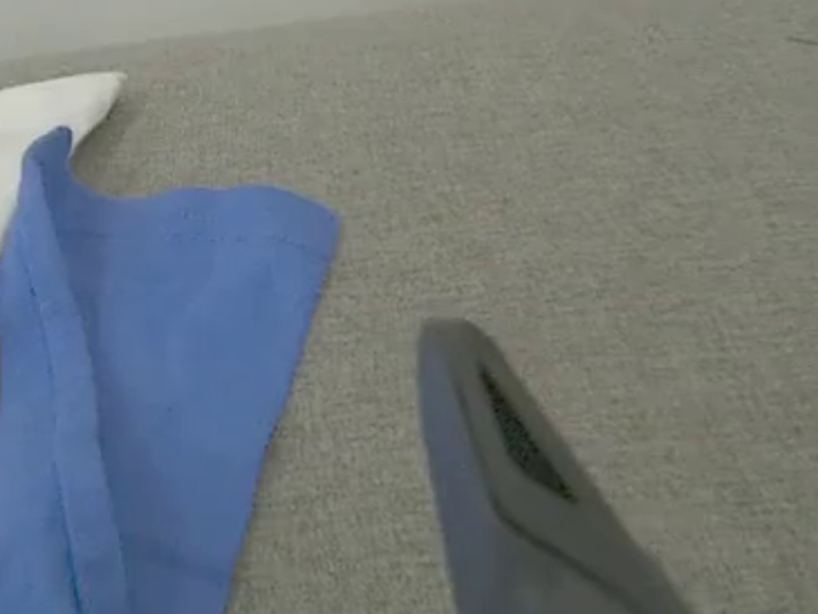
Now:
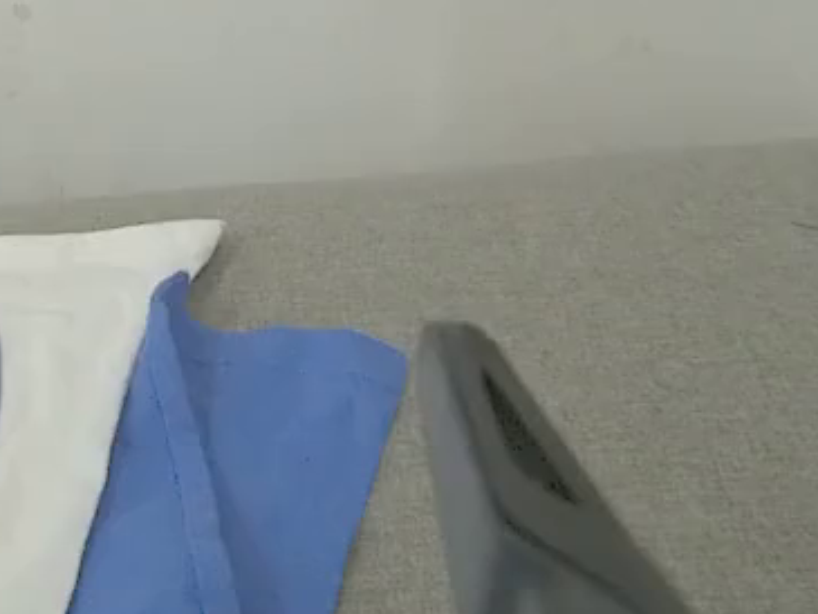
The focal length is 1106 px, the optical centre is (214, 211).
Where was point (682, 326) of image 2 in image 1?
[663, 160]
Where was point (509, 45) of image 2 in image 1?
out of view
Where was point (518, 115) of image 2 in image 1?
out of view
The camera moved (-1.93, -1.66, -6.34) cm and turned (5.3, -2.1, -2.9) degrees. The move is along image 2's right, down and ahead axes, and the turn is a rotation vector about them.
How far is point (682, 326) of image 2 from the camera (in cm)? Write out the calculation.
In image 1: (663, 160)
Lens distortion: small
Corrected for the turn = (663, 160) rotated by (-5.3, 2.1, 2.9) degrees = (711, 287)
Disparity in y = 287 - 326 = -39 px
Pixels from centre = 287 - 211 = 76 px
Depth = (focal length * move down - pixels from centre * move ahead) / disparity = (1106 * (-1.66) - 76 * (-6.34)) / (-39) = (-1835.96 - (-481.84)) / (-39) = -1354.12 / (-39) = 34.7 cm
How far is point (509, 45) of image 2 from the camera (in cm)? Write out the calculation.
In image 1: out of view, so can't triangulate
Estimated depth ≈ 56.2 cm
